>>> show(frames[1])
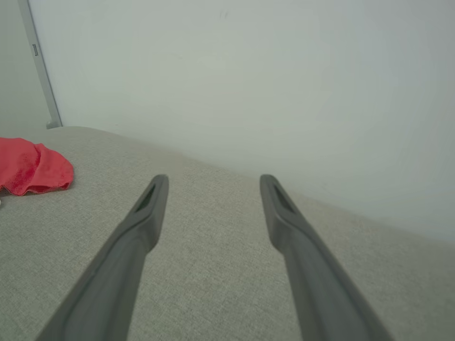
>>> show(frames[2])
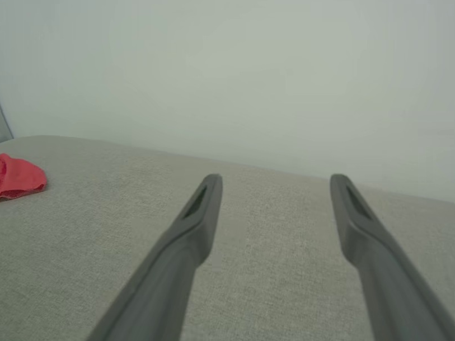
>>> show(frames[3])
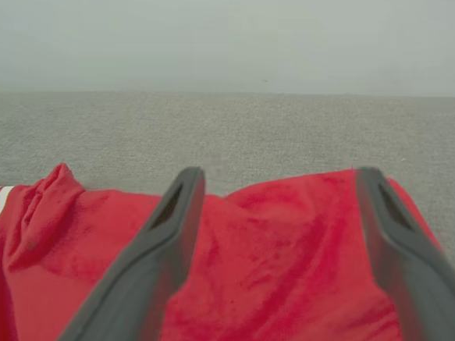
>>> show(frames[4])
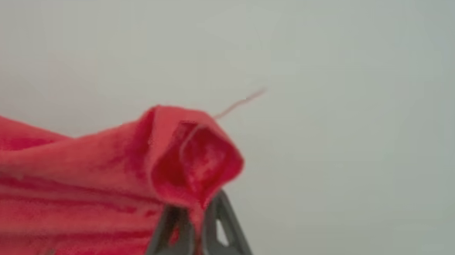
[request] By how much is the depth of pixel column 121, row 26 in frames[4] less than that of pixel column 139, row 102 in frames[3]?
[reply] 21.4 cm
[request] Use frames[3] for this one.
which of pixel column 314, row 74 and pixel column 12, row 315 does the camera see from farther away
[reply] Pixel column 314, row 74
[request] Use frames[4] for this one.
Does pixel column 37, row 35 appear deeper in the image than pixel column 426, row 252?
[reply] No
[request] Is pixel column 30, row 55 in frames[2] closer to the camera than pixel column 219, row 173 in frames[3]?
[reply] No
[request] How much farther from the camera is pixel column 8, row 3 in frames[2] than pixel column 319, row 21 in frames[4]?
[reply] 52.0 cm
